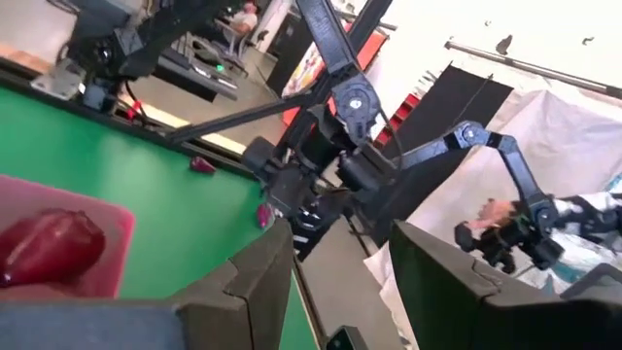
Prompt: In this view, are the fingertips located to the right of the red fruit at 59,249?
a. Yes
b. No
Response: a

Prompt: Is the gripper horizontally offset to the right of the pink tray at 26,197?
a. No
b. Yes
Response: b

